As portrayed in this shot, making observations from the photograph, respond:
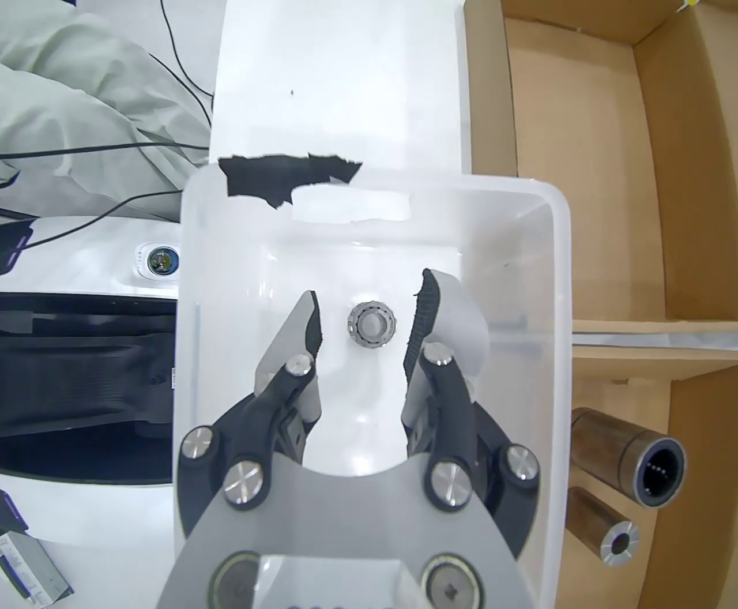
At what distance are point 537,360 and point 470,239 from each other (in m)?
0.11

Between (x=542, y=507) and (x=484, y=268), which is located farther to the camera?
(x=484, y=268)

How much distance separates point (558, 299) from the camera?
0.14 m

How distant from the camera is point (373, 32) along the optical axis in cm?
24.5

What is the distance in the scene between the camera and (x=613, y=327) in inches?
6.67

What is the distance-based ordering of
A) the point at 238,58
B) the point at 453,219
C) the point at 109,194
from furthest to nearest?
1. the point at 109,194
2. the point at 238,58
3. the point at 453,219

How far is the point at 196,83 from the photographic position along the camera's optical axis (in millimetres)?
845

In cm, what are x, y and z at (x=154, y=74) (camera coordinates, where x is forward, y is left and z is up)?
(43.5, 34.8, 37.7)

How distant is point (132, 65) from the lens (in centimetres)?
40.0

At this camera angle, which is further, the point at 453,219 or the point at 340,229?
the point at 340,229

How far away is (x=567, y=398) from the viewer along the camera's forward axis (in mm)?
137

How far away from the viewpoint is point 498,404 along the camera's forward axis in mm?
186

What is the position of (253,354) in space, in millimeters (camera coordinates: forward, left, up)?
(222, 86, -47)

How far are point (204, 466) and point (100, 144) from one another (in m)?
0.52

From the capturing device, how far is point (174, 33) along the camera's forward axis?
84.6 cm

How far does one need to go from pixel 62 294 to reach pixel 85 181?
0.614 ft

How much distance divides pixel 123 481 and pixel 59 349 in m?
0.25
